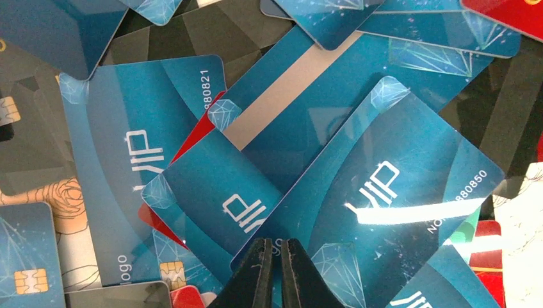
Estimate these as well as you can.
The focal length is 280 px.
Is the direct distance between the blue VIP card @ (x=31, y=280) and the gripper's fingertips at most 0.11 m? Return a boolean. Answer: True
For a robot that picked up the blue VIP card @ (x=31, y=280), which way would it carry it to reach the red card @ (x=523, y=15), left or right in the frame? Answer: Right.
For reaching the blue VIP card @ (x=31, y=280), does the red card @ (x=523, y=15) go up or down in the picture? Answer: Down.
